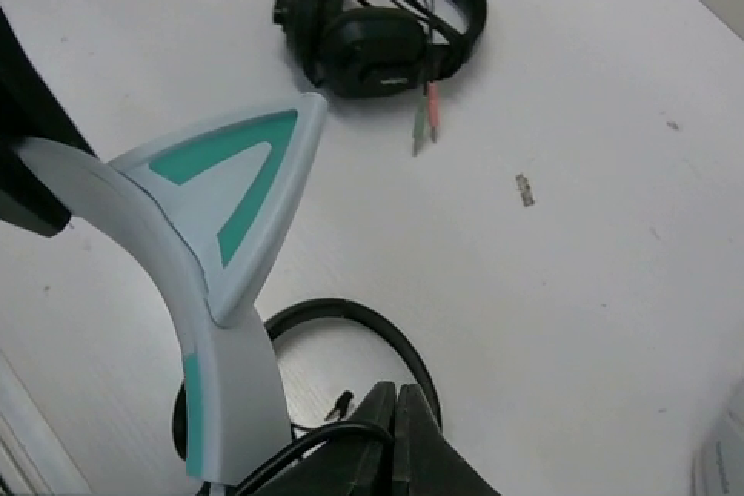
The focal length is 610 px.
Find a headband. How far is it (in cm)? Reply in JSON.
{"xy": [235, 376], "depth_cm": 11.3}
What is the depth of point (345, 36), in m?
0.441
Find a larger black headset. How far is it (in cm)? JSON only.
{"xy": [377, 22], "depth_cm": 44.5}
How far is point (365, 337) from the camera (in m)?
0.434
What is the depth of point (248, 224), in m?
0.118
